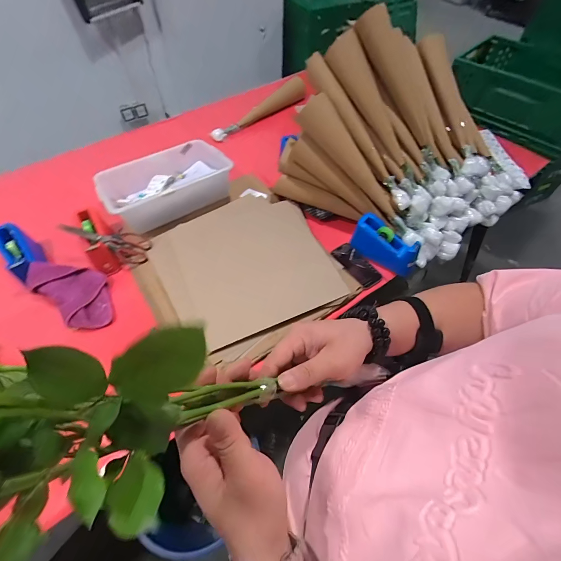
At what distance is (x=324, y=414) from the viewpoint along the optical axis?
401 mm

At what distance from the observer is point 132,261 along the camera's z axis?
92.0 centimetres

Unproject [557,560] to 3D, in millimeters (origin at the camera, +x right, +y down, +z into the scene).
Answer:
(134, 135, 145)

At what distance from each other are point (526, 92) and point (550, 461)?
1.718m

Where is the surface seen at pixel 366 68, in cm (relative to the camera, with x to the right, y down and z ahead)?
(25.2, -62.0, 87.8)

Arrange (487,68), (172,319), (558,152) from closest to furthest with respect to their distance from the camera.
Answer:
(172,319)
(558,152)
(487,68)

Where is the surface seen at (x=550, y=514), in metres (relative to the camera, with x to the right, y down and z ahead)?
(0.147, 0.127, 0.163)

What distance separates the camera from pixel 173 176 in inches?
45.72

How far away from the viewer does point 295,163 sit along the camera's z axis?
98.9cm

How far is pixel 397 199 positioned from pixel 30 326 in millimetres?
1124

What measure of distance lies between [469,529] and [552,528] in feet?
0.137

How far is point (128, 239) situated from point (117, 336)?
0.296 m

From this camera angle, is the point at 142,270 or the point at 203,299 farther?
the point at 203,299

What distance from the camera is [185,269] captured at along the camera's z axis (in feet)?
3.230

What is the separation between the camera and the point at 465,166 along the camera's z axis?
101.0 centimetres

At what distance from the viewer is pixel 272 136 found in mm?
1425

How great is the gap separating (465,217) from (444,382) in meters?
0.922

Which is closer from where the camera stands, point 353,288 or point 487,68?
point 353,288

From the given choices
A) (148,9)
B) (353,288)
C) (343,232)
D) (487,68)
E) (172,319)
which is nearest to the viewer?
(172,319)

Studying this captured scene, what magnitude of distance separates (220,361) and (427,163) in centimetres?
88.1

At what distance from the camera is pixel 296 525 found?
13.73 inches

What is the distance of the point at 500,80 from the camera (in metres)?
1.289

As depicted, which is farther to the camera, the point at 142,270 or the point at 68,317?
the point at 142,270
